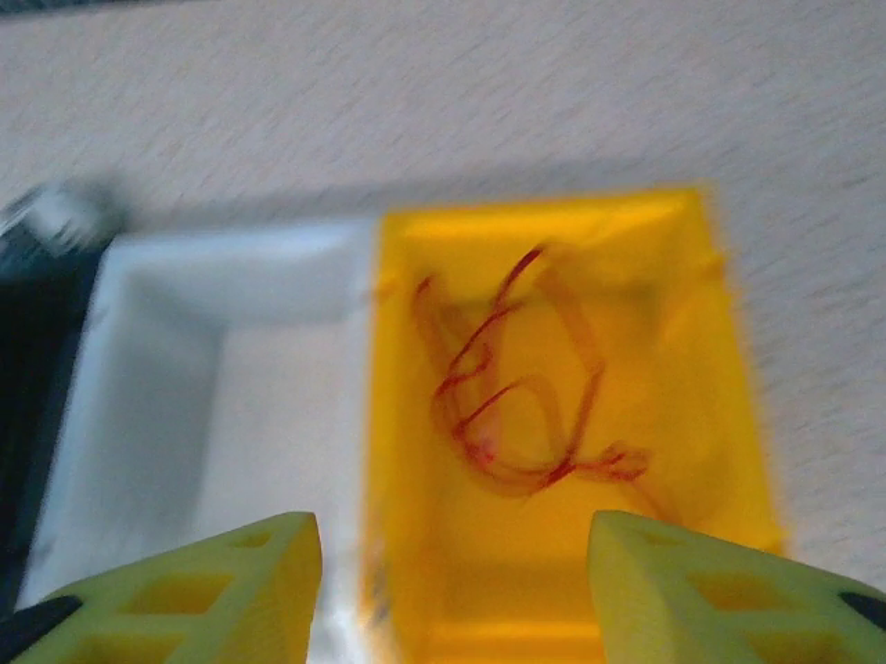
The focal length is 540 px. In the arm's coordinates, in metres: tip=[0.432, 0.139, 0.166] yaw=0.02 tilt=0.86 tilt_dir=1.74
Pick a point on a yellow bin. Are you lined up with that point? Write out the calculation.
Yellow bin: at (561, 376)
Going straight down, the gripper lands at: (512, 549)
Error right in the image ≈ 0.026 m
Error up in the image ≈ 0.073 m
Image right, in the arm's axes = (cos(yaw), sin(yaw)) = (cos(0.02), sin(0.02)) = (1.000, 0.020)
Image up, in the arm's axes = (-sin(yaw), cos(yaw)) = (-0.020, 1.000)
Move = error right × image right + error up × image up = 0.026 × (1.000, 0.020) + 0.073 × (-0.020, 1.000) = (0.025, 0.074) m
Target = tip + move = (0.432, 0.139) + (0.025, 0.074) = (0.457, 0.213) m
Distance to move = √(0.025² + 0.074²) = 0.078 m
Lined up (within 0.02 m)? 0.078 ≥ 0.02, so no
